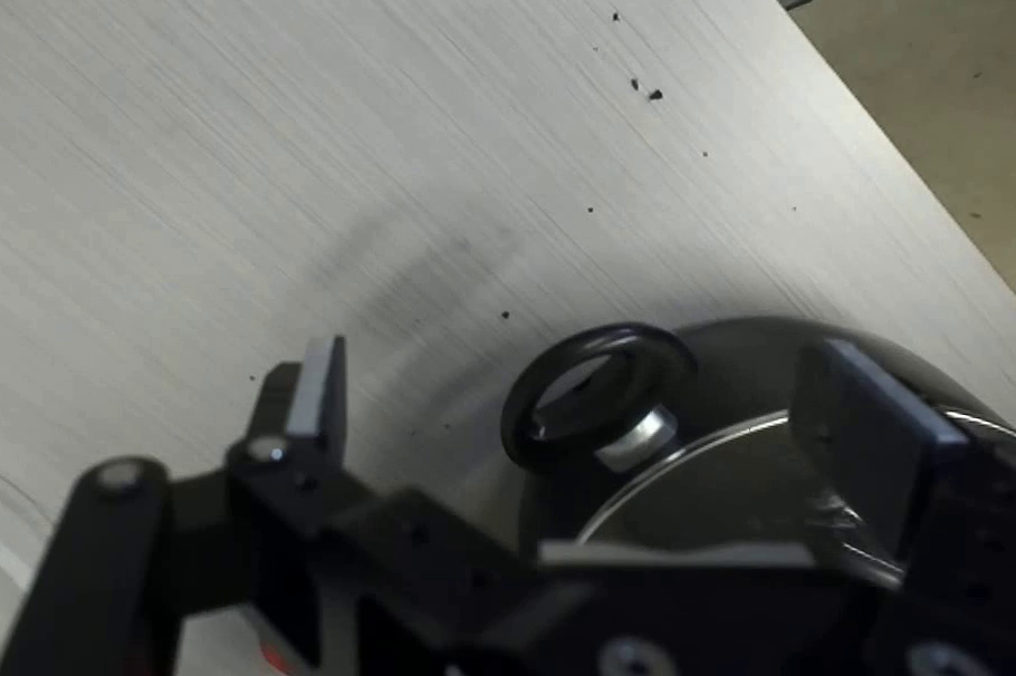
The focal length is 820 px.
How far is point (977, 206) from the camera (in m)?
1.380
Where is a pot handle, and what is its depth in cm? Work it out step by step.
Position in the image: (558, 428)
Edges: (502, 439), (680, 340)
Size in pixels = sqrt((680 - 502)**2 + (439 - 340)**2) = 204 px
Physical size ~ 7.8 cm
Distance from the camera = focal length * physical size / size in pixels = 820 * 7.8 / 204 = 31.4 cm
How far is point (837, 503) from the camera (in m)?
0.325
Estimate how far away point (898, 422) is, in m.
0.128
